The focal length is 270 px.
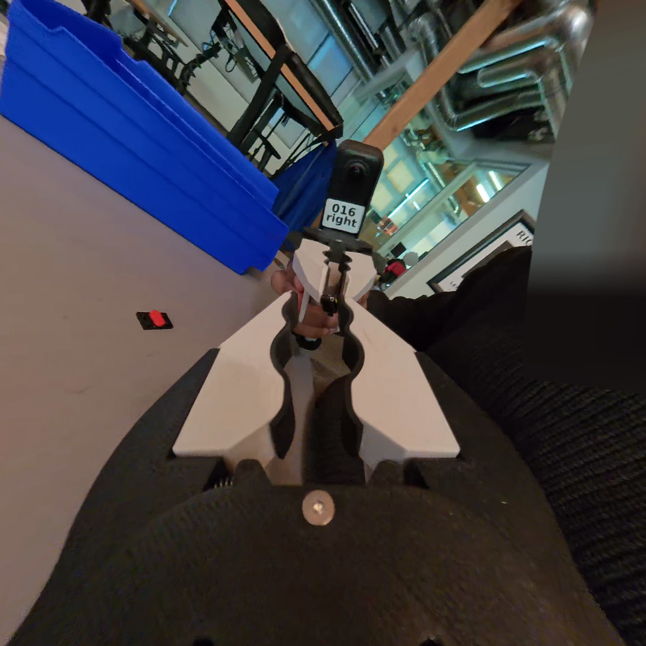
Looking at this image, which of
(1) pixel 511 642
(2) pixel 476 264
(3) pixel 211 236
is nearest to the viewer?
(1) pixel 511 642

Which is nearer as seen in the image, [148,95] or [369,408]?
[369,408]

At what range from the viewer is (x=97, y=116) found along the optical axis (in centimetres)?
25.9

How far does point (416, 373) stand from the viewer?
8.5cm

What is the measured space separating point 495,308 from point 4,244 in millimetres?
404

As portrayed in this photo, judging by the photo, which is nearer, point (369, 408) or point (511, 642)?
point (511, 642)

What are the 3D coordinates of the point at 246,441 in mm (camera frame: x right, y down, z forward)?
(-18, 29, 65)

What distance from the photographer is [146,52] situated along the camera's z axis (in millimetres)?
2497

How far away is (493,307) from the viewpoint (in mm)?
289

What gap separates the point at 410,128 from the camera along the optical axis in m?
4.848

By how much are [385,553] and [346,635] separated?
11 millimetres

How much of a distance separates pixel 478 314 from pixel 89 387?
13.54 inches

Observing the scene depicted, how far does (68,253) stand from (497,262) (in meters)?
0.435

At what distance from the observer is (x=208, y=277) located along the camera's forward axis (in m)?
0.329

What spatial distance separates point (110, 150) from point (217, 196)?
10.6 cm

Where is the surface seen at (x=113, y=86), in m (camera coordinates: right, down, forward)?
(-0.190, -0.214, 0.245)

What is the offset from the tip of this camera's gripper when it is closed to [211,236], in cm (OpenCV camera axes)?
(-14.4, -9.7, 19.7)

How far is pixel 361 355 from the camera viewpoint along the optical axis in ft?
0.310

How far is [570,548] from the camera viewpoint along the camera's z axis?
0.137 meters

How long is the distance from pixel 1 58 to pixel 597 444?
65.6 centimetres

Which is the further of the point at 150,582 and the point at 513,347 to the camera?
the point at 513,347

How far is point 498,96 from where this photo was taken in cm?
282.8

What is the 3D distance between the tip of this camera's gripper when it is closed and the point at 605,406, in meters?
0.180

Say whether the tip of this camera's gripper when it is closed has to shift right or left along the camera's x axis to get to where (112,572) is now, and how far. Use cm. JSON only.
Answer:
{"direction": "left", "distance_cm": 3.3}

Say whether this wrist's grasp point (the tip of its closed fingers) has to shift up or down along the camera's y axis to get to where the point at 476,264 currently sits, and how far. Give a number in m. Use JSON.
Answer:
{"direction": "up", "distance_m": 0.155}

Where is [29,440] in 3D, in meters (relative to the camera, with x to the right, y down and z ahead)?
(-0.137, 0.055, 0.126)

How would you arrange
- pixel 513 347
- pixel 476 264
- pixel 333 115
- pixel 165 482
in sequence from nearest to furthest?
1. pixel 165 482
2. pixel 513 347
3. pixel 476 264
4. pixel 333 115
